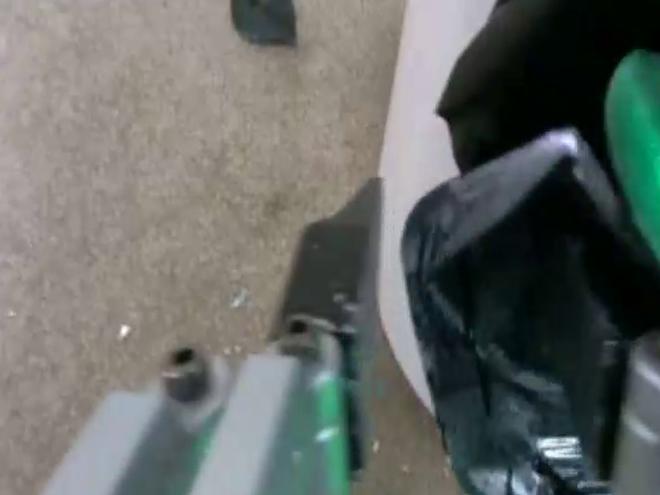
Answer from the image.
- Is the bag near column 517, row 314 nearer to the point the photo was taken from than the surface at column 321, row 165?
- Yes.
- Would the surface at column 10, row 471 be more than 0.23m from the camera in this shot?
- Yes.
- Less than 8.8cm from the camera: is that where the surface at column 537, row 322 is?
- No.
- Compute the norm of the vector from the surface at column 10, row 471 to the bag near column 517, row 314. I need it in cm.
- 29.6cm.
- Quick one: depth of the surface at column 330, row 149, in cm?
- 39.0cm.
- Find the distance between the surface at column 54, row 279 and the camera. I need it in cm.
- 34.8cm.
